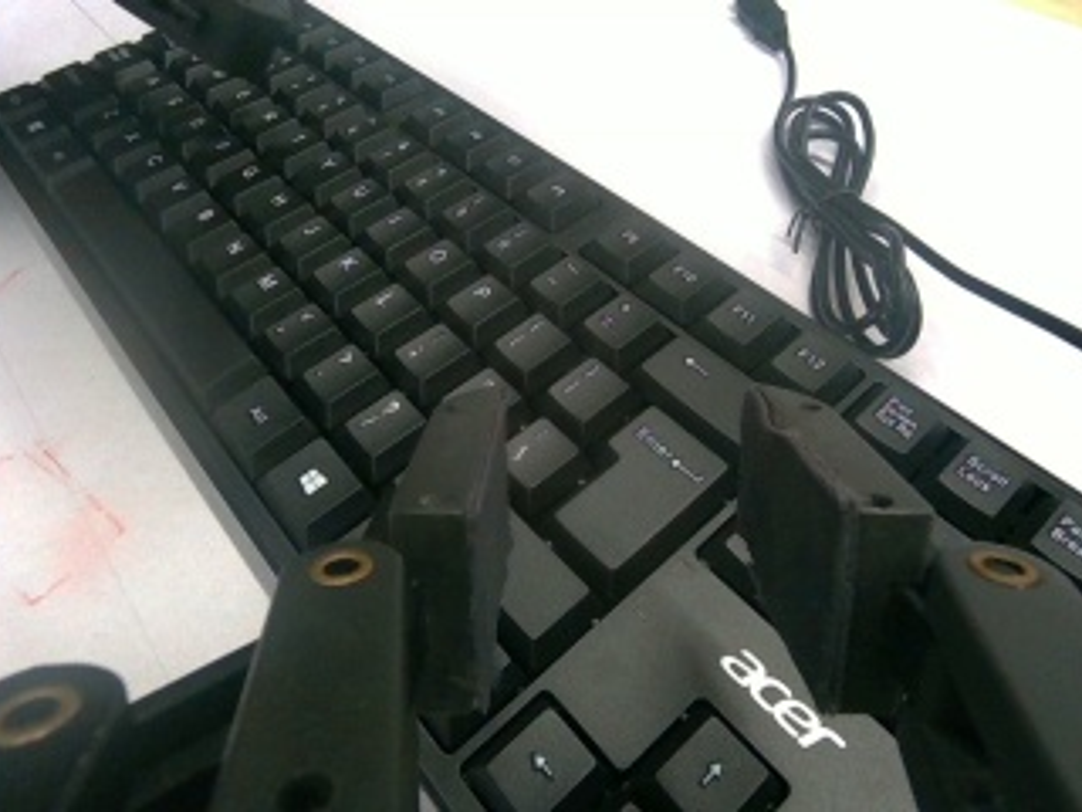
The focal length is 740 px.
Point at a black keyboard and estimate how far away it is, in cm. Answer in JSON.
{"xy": [343, 258], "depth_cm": 19.1}
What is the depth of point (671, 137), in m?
0.258
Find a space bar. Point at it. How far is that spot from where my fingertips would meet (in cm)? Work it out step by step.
Where the fingertips would meet: at (618, 447), depth ≈ 11.2 cm
Space bar: at (214, 363), depth ≈ 17.4 cm
Ahead = object depth − fingertip depth = 17.4 − 11.2 = 6.2 cm
Right of the fingertips ≈ -9.1 cm
Down from the fingertips ≈ -1.6 cm
Straight-line distance = √(ahead² + right² + down²) = √(6.2² + (-9.1)² + (-1.6)²) = 11.1 cm
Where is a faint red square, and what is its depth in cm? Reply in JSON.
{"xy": [21, 515], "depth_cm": 17.1}
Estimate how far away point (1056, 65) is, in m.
0.283
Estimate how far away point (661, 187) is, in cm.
24.0
